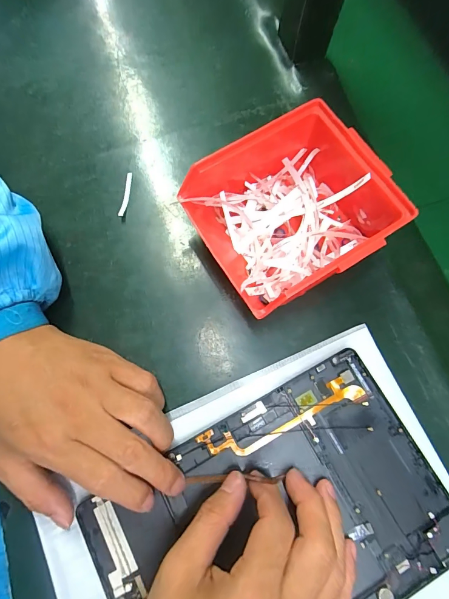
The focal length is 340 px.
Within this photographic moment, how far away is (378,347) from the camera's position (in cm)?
27.0

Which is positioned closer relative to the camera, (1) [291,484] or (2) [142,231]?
(1) [291,484]

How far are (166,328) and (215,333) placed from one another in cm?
4.1

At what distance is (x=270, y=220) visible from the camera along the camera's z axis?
0.898 feet

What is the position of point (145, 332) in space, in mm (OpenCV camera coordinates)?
(-65, 27, 278)

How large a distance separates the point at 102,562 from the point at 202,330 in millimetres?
175

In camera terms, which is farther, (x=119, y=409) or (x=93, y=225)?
(x=93, y=225)

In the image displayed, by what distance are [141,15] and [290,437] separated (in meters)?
0.467

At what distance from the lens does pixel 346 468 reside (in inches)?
9.72

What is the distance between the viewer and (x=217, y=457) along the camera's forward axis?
250 millimetres

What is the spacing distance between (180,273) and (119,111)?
7.34 inches

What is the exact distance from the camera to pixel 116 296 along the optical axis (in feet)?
0.931

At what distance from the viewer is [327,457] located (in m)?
0.249

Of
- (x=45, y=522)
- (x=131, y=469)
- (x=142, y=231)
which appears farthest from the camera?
(x=142, y=231)

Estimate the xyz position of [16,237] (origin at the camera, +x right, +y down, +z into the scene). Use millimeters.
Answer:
(-144, -43, 233)

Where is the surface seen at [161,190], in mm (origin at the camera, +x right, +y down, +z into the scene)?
(-58, -100, 311)

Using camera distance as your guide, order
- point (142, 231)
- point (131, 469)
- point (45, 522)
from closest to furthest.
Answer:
1. point (131, 469)
2. point (45, 522)
3. point (142, 231)

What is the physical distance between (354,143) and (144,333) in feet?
0.726

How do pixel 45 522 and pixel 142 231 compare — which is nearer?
pixel 45 522

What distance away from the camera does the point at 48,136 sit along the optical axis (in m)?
0.330

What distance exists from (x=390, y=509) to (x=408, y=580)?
4.2cm

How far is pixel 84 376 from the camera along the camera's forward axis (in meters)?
0.223

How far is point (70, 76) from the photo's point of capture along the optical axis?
1.161ft
